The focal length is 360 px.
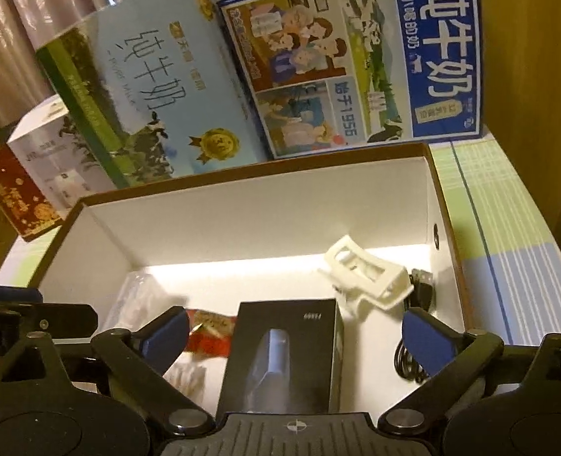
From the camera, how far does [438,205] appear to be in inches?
8.99

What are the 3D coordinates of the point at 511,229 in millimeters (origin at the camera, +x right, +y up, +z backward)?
(229, -2, -316)

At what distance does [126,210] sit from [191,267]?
0.320 ft

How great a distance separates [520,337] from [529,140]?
1.445ft

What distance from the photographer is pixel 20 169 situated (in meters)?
0.467

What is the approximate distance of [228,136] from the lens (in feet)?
1.391

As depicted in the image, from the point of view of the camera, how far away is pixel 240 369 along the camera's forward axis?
0.255 meters

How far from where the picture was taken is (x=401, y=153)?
0.872ft

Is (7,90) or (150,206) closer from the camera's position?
(150,206)

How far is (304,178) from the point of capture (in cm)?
29.5

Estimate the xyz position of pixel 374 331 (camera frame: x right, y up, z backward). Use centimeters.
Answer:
(7.8, -8.6, -29.2)

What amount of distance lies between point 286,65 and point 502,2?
324 mm

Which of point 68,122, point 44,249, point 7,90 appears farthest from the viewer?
point 7,90

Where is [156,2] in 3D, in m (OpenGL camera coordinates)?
(-0.124, 0.221, -0.300)

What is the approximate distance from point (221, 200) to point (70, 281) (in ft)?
0.587

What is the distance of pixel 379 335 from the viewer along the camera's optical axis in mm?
289

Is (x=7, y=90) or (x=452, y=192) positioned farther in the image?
(x=7, y=90)

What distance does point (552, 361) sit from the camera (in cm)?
6.4

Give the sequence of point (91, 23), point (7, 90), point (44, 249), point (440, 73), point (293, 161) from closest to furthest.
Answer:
point (293, 161), point (91, 23), point (440, 73), point (44, 249), point (7, 90)

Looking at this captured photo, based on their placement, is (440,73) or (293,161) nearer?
(293,161)

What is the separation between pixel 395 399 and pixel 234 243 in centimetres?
21.1

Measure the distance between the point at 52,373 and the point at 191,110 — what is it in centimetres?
37.4

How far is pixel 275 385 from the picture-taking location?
9.38 inches
